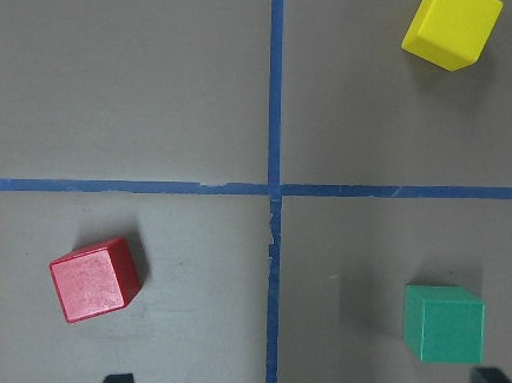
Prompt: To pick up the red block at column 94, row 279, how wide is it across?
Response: 6.7 cm

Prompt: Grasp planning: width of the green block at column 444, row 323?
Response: 6.3 cm

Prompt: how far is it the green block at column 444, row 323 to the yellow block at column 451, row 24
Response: 22.8 cm

